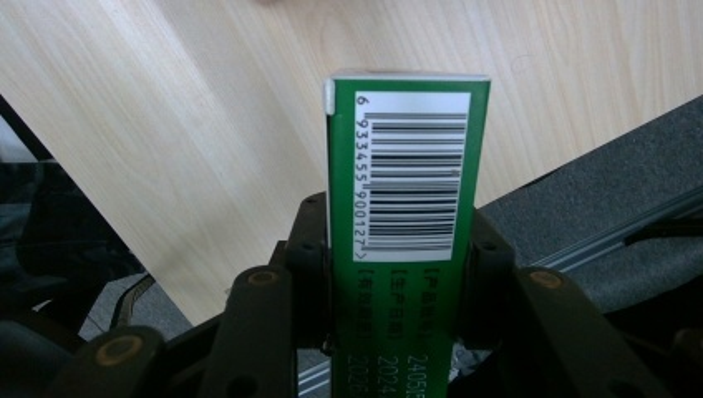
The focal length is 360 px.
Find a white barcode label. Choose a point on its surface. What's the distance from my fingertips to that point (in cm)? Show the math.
Where the fingertips would meet: pixel (379, 219), depth ≈ 11.2 cm
White barcode label: pixel (412, 123), depth ≈ 6.8 cm
Ahead = object depth − fingertip depth = 6.8 − 11.2 = -4.4 cm
Right of the fingertips ≈ 0.3 cm
Down from the fingertips ≈ -2.1 cm
Total distance = √(ahead² + right² + down²) = √((-4.4)² + 0.3² + (-2.1)²) = 4.9 cm
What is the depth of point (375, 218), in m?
0.07
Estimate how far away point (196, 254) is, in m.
0.34
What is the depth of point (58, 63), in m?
0.28
